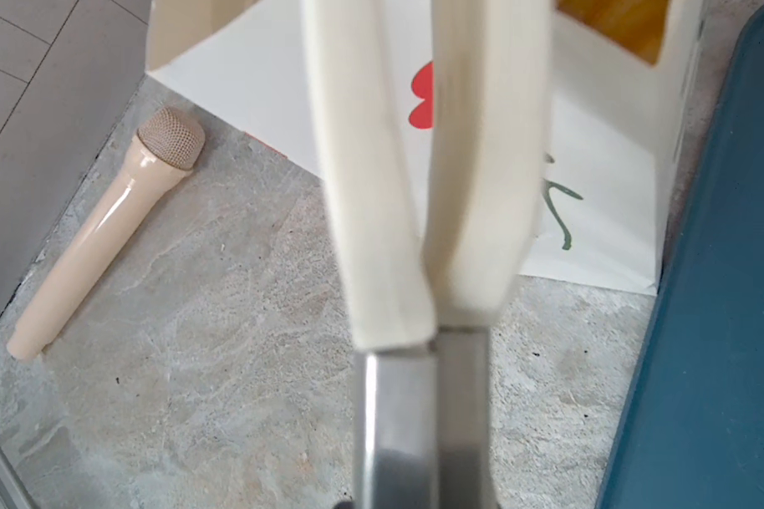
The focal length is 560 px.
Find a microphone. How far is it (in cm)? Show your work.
Pixel: (167, 144)
Opposite edges: (33, 358), (186, 115)
Span in pixels = √((186 - 33)² + (358 - 115)²) = 287 px
Actual span ≈ 23.2 cm
Distance = focal length · actual span / span in pixels = 560 · 23.2 / 287 = 45.3 cm
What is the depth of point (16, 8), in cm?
47.3
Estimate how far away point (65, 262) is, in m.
0.452
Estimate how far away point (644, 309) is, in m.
0.308
